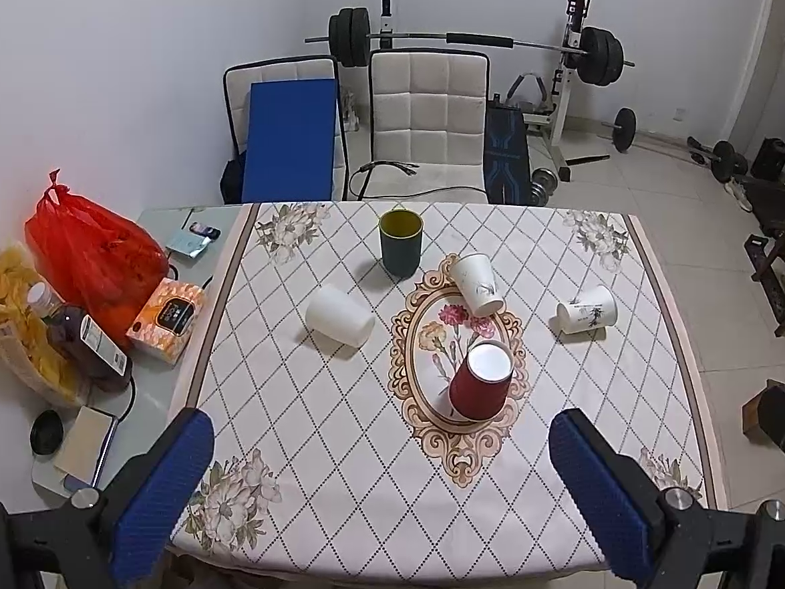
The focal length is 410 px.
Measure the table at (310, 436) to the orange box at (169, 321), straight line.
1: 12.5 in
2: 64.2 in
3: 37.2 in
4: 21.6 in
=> 1
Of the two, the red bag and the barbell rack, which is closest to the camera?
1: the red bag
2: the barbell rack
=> 1
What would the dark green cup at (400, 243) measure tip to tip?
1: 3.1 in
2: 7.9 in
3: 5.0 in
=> 3
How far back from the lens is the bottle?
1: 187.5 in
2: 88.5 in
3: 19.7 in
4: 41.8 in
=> 3
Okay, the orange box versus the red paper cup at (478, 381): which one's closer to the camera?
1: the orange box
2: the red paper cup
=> 2
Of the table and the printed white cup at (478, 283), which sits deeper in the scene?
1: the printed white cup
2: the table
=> 1
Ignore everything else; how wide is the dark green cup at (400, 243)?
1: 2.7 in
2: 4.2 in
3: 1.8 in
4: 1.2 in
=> 1
